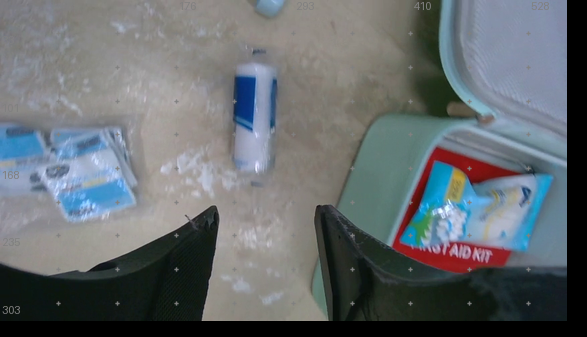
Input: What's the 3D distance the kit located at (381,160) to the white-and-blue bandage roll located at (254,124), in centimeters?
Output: About 10.8 cm, straight-line.
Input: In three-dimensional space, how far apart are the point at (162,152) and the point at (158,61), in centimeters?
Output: The distance is about 6.9 cm.
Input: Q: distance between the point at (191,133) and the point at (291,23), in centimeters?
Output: 12.1 cm or so.
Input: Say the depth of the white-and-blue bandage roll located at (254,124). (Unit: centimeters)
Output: I'd say 21.5 cm.
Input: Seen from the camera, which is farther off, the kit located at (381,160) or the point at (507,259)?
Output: The point at (507,259), by depth.
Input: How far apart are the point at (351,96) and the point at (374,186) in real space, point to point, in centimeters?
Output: Best guess: 8.5 cm.
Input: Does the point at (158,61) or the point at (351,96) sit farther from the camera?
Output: The point at (351,96), by depth.
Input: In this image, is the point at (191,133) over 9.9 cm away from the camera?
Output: Yes
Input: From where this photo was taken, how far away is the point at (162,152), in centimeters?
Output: The depth is 23.0 cm.
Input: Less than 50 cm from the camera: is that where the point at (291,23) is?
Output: Yes
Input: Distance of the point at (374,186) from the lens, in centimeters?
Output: The depth is 23.7 cm.
